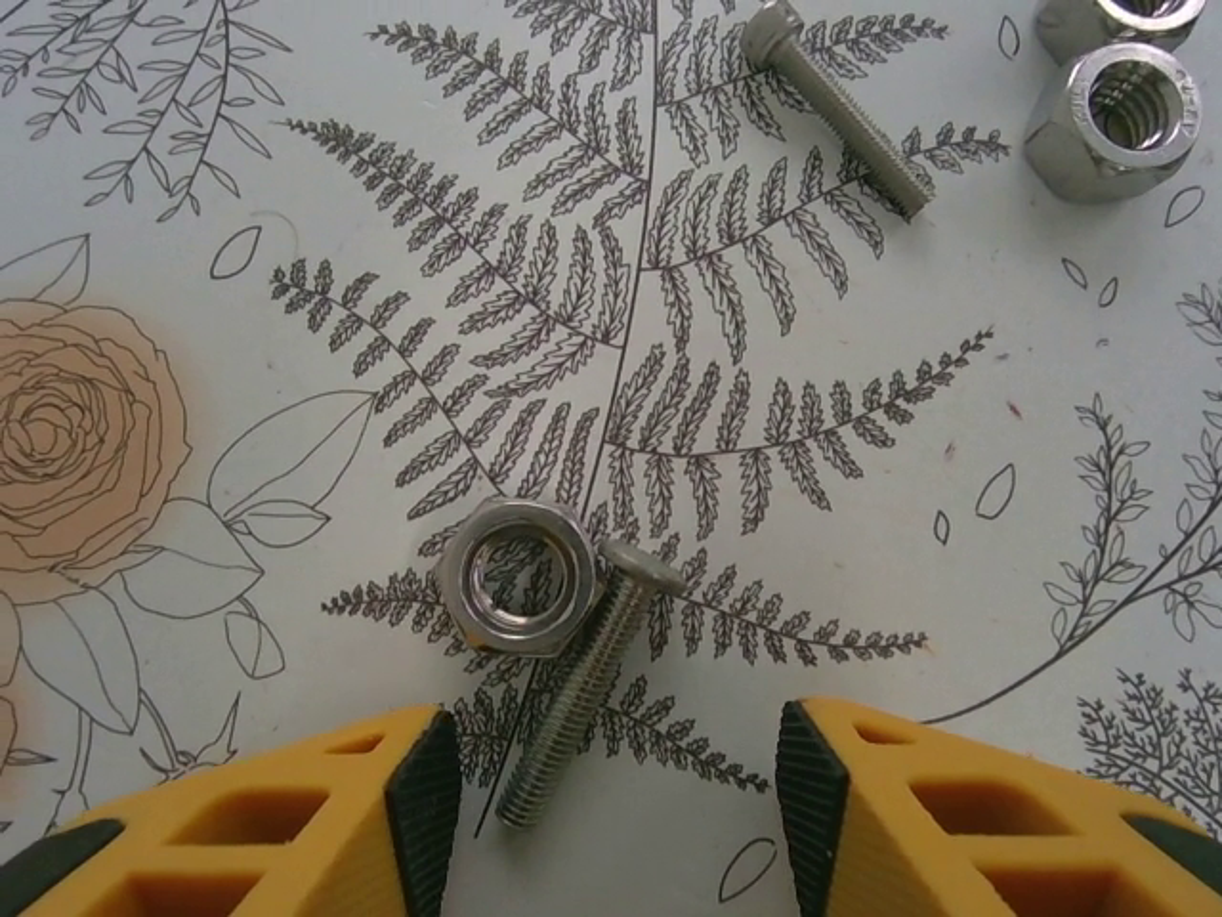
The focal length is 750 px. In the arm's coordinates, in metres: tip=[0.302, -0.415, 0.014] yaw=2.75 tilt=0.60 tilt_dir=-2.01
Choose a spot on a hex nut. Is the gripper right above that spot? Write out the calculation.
Hex nut: at (518, 574)
Spot straight below the gripper: (617, 733)
Offset right in the image ≈ -0.012 m
Offset up in the image ≈ 0.020 m
Image right, in the arm's axes = (cos(yaw), sin(yaw)) = (cos(2.75), sin(2.75)) = (-0.924, 0.382)
Image up, in the arm's axes = (-sin(yaw), cos(yaw)) = (-0.382, -0.924)
Move = offset right × image right + offset up × image up = -0.012 × (-0.924, 0.382) + 0.020 × (-0.382, -0.924) = (0.003, -0.023) m
Goal = tip + move = (0.302, -0.415) + (0.003, -0.023) = (0.305, -0.438) m
Length of the move = √(0.003² + (-0.023)²) = 0.023 m
Lined up (within 0.02 m)? 0.023 ≥ 0.02, so no
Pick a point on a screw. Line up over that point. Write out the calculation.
Screw: at (579, 679)
Spot straight below the gripper: (617, 733)
Offset right in the image ≈ -0.004 m
Offset up in the image ≈ 0.007 m
Image right, in the arm's axes = (cos(yaw), sin(yaw)) = (cos(2.75), sin(2.75)) = (-0.924, 0.382)
Image up, in the arm's axes = (-sin(yaw), cos(yaw)) = (-0.382, -0.924)
Move = offset right × image right + offset up × image up = -0.004 × (-0.924, 0.382) + 0.007 × (-0.382, -0.924) = (0.001, -0.008) m
Goal = tip + move = (0.302, -0.415) + (0.001, -0.008) = (0.303, -0.423) m
Length of the move = √(0.001² + (-0.008)²) = 0.008 m
Lined up already (within 0.02 m)? 0.008 < 0.02, so yes
